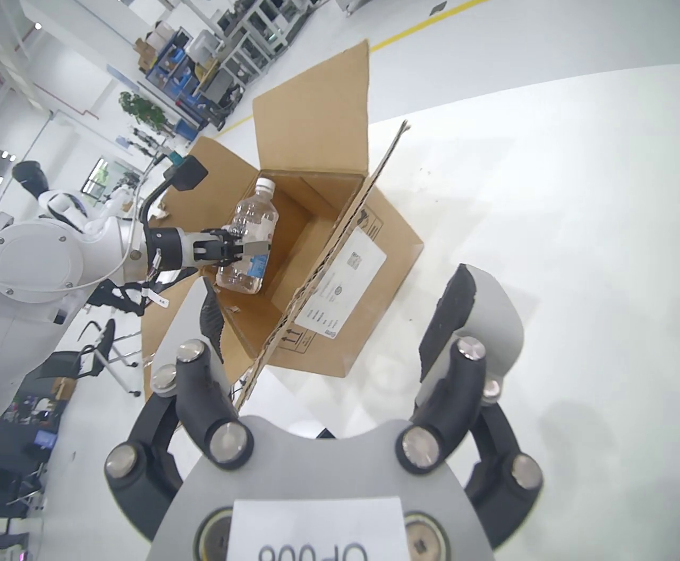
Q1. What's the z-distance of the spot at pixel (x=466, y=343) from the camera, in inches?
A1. 2.9 in

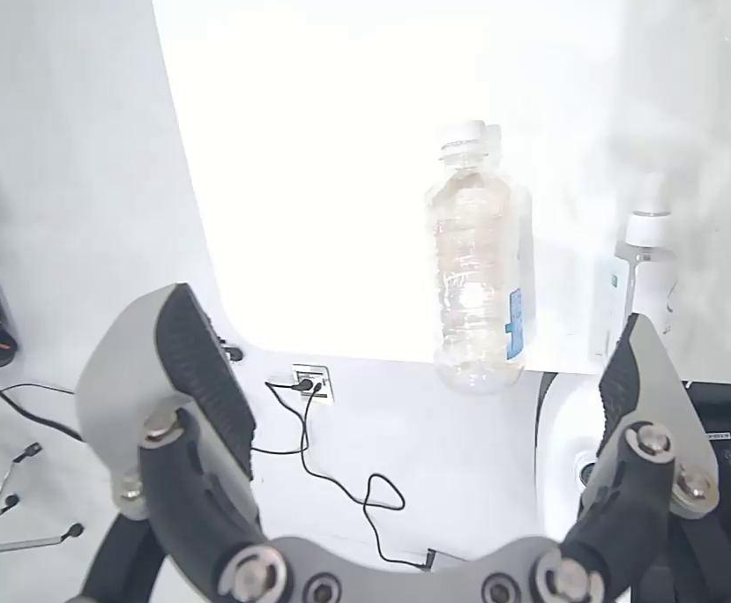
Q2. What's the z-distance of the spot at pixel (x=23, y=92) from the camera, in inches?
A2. 50.9 in

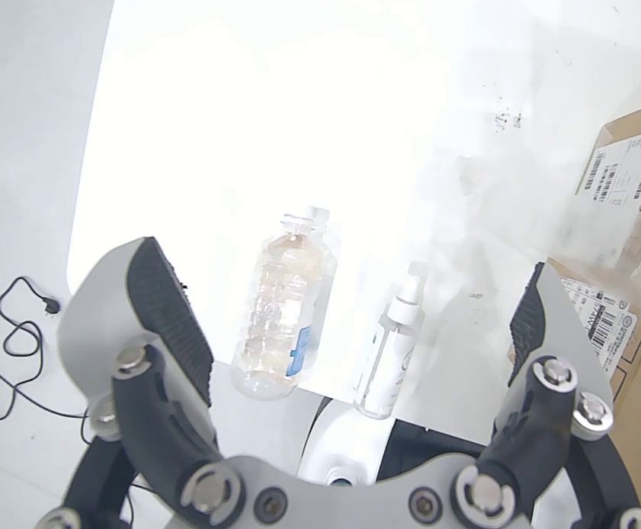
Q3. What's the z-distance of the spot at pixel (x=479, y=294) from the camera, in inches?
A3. 13.5 in

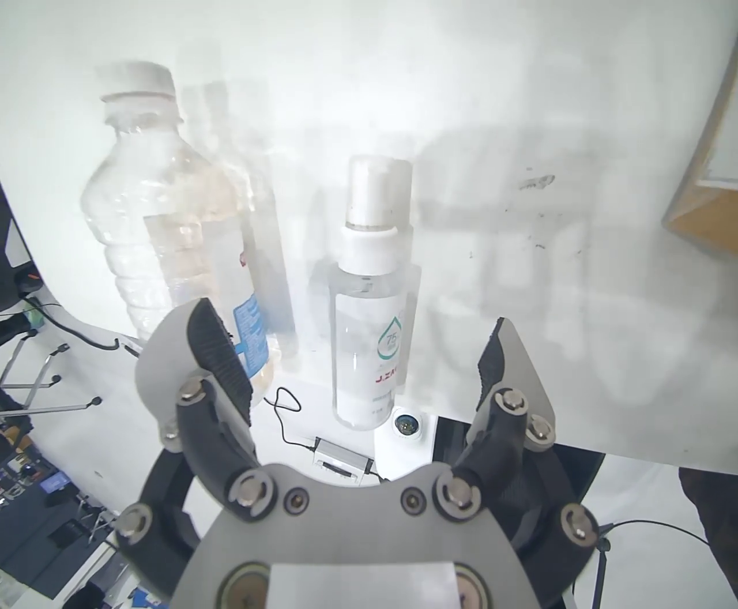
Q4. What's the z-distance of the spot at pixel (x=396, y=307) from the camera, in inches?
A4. 4.9 in

